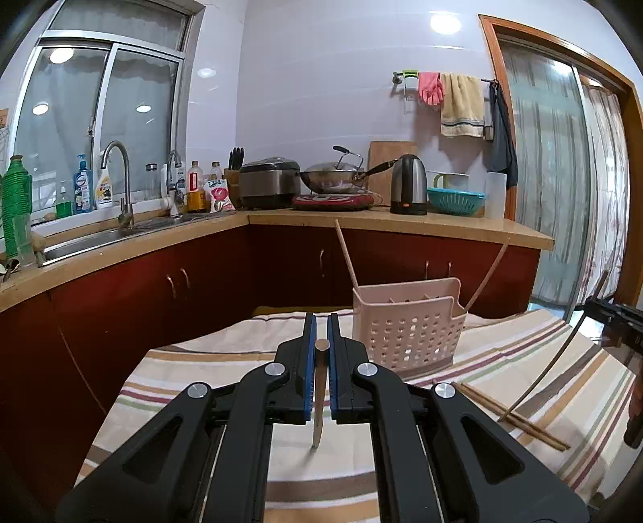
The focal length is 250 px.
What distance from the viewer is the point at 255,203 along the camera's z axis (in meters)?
1.060

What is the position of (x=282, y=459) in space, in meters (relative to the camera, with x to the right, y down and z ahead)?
(-0.046, 0.230, 0.218)

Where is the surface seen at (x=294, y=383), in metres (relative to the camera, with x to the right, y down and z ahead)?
(-0.009, 0.041, 0.076)

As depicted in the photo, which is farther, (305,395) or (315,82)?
(315,82)

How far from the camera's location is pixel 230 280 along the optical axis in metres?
0.886

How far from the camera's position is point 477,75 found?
33.19 inches

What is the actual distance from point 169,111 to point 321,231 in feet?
4.291

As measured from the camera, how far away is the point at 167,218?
997mm

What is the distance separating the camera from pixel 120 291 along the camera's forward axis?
1.540ft

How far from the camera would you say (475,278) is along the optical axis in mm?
678

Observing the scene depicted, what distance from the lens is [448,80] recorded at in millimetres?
858

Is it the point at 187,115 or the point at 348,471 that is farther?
the point at 187,115

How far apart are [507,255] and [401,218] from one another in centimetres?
37.7

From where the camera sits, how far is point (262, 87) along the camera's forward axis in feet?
4.398

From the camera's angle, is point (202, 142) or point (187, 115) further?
point (202, 142)

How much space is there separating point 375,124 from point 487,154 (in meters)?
0.626

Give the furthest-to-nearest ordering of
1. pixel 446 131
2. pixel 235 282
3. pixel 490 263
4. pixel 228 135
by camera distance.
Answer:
1. pixel 228 135
2. pixel 446 131
3. pixel 235 282
4. pixel 490 263

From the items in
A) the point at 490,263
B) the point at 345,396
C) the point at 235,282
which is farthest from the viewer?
the point at 235,282

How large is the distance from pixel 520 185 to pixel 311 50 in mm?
1542

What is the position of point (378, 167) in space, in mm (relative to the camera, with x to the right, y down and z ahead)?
(212, -349, 858)

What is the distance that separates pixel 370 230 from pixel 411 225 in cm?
13.5

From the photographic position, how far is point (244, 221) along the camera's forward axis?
0.925 m

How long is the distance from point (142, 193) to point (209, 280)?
31.44 inches
